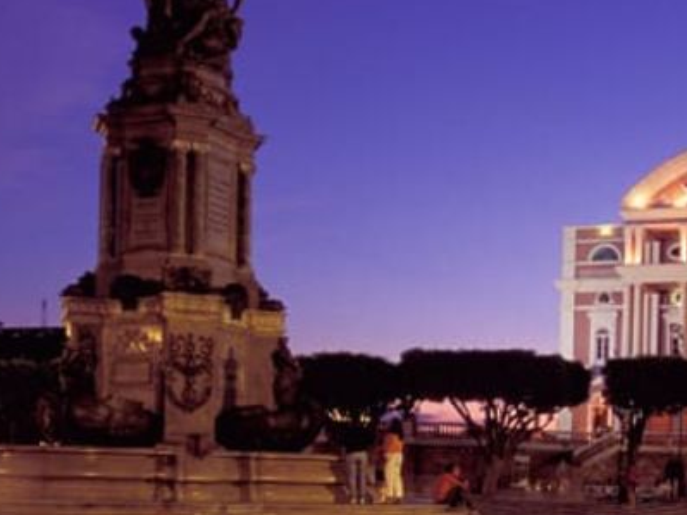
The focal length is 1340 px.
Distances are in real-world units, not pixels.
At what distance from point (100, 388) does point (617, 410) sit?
36.2 meters

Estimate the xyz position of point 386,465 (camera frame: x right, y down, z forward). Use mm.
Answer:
(807, 3961, 25466)

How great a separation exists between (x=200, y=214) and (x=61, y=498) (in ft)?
17.0

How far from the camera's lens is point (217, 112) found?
23.6 m

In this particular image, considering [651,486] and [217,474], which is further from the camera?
[651,486]

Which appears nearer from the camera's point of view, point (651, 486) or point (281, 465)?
point (281, 465)

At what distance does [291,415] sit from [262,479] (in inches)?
48.8

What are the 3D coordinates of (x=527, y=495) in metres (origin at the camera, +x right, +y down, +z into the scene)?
(6.55, 8.54, 47.40)

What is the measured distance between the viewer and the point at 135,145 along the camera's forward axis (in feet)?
76.8

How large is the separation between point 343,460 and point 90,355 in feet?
17.9

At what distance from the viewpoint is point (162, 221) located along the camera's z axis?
75.5ft

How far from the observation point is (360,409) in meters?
52.3

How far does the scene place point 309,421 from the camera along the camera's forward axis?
2300 centimetres

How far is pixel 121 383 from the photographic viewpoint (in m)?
22.4

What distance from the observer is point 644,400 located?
51716 millimetres

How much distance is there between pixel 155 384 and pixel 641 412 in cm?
3407

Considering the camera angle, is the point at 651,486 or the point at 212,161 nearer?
the point at 212,161

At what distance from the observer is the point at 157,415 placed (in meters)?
22.0

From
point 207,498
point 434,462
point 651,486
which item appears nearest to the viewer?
point 207,498

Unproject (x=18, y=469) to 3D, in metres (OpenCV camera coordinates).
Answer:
(-4.87, 3.25, 21.25)

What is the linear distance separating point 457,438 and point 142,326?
134 feet

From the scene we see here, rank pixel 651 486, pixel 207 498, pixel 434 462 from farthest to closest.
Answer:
pixel 434 462, pixel 651 486, pixel 207 498

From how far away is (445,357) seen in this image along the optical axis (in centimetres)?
5013
